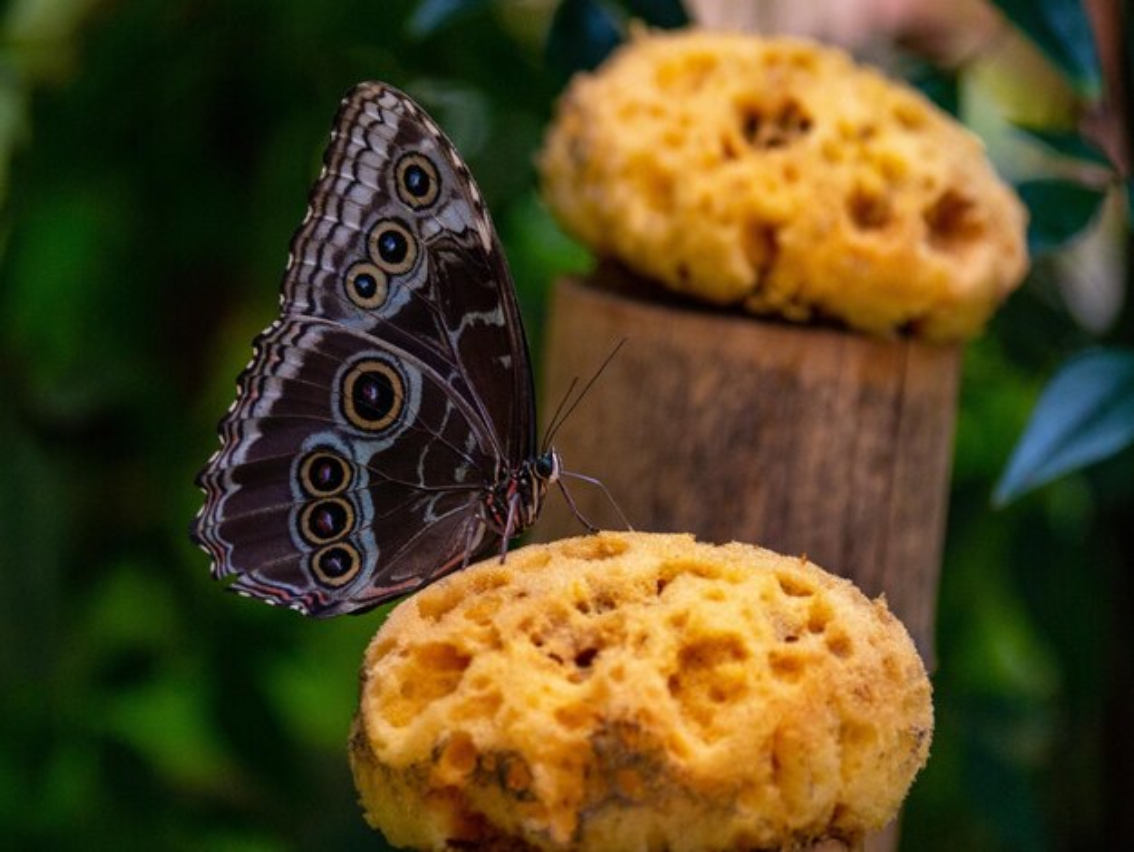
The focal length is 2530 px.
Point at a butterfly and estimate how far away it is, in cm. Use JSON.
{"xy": [379, 385], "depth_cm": 43.8}
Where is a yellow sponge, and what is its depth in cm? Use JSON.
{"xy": [783, 183], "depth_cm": 50.2}
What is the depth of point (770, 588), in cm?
39.2
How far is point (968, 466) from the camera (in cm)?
67.2
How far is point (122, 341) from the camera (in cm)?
68.5
